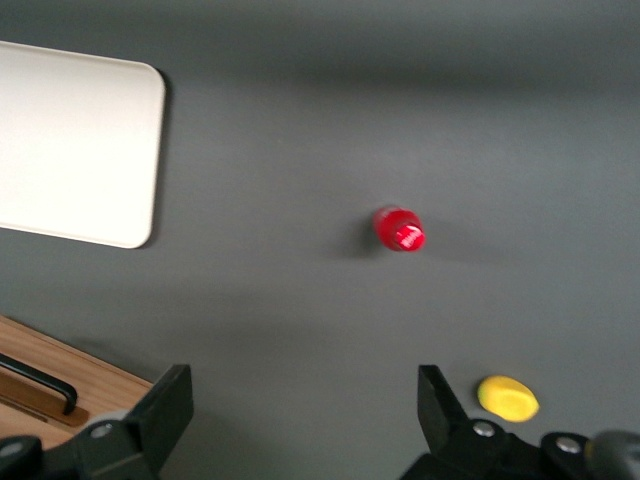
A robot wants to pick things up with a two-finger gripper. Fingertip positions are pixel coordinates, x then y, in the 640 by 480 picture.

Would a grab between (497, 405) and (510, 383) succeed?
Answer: No

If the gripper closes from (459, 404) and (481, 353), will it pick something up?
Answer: No

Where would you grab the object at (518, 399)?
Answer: [[487, 417], [516, 368]]

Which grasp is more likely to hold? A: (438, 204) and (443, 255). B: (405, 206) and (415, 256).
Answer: B

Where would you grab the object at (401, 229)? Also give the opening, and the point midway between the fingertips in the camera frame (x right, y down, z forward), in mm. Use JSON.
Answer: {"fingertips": [[385, 254], [416, 210]], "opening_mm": 57, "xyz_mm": [82, -9, 414]}

